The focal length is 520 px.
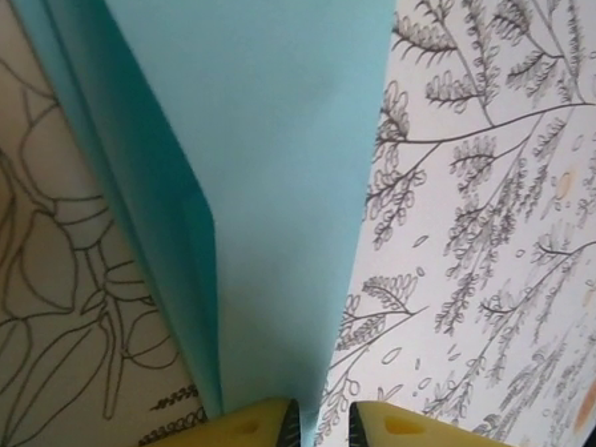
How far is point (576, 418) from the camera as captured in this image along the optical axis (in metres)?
0.295

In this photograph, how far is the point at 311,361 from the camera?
9.2 centimetres

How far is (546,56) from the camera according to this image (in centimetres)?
12.5

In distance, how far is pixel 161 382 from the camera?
0.073 meters

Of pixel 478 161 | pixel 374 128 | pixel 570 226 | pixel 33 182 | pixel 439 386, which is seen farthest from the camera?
pixel 570 226

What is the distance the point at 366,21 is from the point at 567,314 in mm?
180

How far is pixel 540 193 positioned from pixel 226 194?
0.115 m

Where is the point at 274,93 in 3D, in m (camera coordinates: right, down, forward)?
(-0.003, -0.017, 0.068)

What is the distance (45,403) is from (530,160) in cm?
12.5

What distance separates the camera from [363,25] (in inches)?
3.00

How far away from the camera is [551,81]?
13.1 cm

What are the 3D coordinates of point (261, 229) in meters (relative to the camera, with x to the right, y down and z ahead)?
(-0.005, 0.001, 0.074)

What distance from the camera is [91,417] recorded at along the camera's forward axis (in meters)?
0.067

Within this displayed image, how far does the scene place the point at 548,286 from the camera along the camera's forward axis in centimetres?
18.1

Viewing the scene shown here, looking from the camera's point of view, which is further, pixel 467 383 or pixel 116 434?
pixel 467 383

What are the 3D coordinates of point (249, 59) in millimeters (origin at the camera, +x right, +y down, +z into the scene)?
(-6, -20, 64)

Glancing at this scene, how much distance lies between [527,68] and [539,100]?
0.013 meters

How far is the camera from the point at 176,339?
0.072 m

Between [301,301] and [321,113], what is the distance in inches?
1.20

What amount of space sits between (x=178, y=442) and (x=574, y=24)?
133mm

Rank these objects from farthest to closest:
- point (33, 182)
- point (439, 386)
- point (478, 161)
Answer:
1. point (439, 386)
2. point (478, 161)
3. point (33, 182)

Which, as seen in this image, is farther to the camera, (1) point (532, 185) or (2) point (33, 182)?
(1) point (532, 185)

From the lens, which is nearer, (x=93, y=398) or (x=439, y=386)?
(x=93, y=398)
